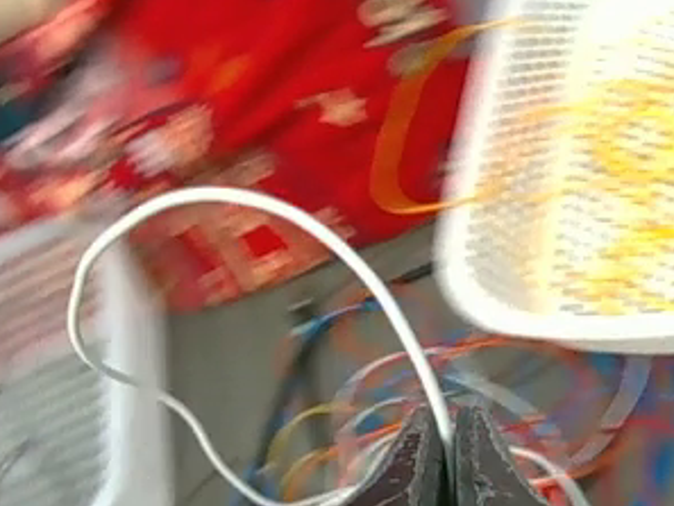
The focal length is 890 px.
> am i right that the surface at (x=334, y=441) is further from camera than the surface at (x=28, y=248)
no
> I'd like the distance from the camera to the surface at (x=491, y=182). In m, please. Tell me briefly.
Estimated at 0.577 metres.
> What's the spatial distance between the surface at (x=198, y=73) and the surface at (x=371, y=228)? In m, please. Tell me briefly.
roughly 0.160 metres
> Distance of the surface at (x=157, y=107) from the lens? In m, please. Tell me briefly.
Estimated at 0.612 metres.
